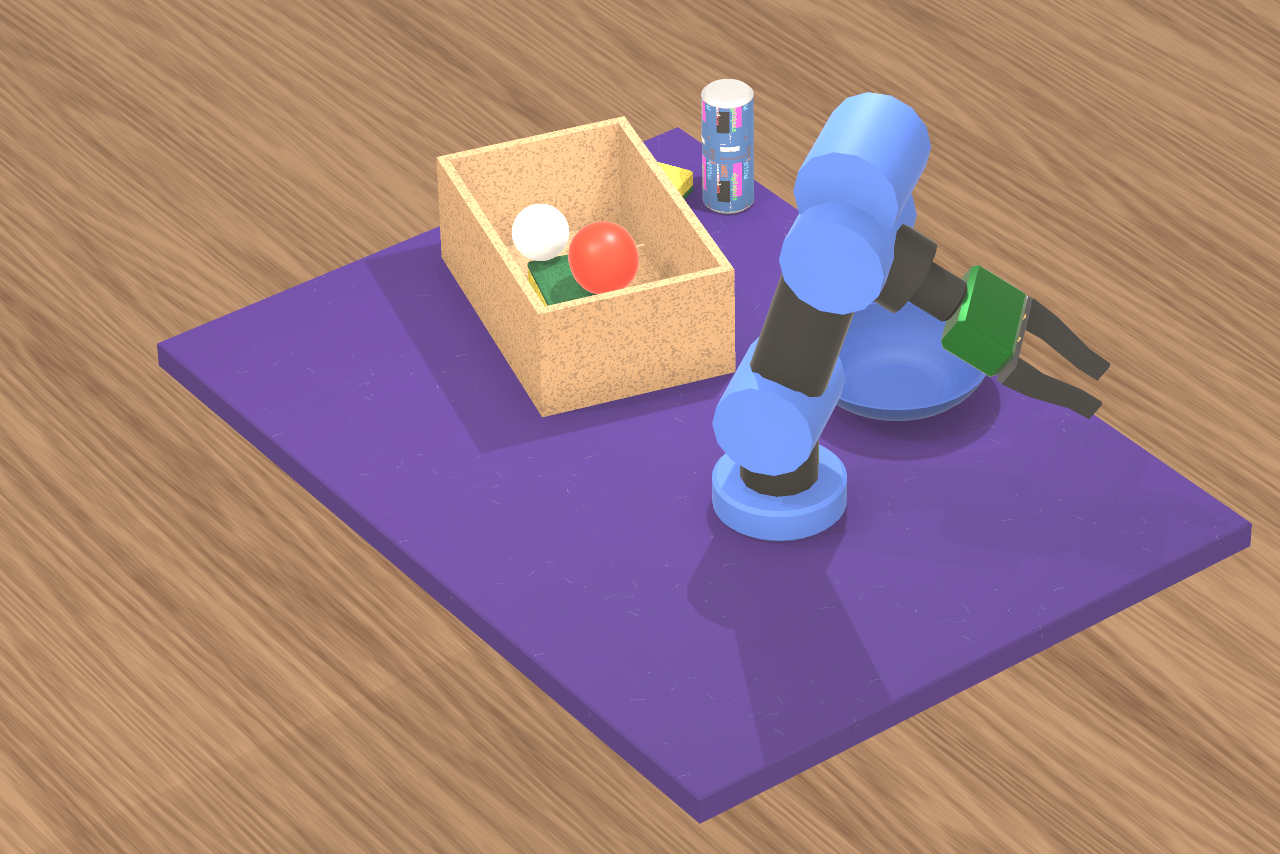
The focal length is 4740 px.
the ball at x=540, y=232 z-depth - 467 centimeters.
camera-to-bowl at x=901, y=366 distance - 461 centimeters.
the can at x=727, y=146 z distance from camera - 479 centimeters.
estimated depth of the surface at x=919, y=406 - 455 centimeters.
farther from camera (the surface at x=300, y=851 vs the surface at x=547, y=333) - The surface at x=300, y=851.
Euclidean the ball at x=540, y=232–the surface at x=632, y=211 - 15 centimeters.
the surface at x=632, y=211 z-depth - 478 centimeters.
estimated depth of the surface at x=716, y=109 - 477 centimeters.
